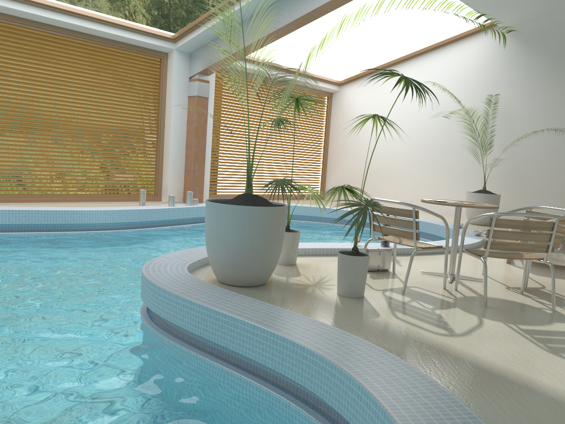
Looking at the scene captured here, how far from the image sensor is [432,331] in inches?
120

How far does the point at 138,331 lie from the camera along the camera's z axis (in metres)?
3.42

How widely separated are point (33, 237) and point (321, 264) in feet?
13.5

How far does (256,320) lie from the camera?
2.78m

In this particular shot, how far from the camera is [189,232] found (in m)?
8.03

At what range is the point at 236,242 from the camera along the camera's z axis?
11.9 ft

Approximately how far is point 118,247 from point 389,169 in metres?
8.00

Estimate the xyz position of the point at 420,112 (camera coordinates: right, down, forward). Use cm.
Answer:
(334, -240, 1187)

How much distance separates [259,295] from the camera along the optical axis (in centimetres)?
360

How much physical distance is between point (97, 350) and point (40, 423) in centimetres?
85

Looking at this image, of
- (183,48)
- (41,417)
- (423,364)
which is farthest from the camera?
(183,48)

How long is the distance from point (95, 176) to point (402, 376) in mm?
8394

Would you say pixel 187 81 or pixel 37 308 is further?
pixel 187 81

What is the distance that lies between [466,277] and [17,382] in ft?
12.4

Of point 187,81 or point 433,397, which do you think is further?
point 187,81

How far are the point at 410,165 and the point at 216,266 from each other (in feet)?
30.2

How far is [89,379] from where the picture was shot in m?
2.66

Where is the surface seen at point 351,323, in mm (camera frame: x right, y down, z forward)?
(435, 707, 3096)

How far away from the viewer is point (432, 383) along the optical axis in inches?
83.1

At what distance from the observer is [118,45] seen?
9097mm

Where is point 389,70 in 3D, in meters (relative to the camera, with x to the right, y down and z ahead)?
(0.69, -0.92, 3.18)

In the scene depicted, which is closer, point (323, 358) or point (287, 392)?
point (323, 358)

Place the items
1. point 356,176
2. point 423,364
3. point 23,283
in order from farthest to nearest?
point 356,176 > point 23,283 > point 423,364
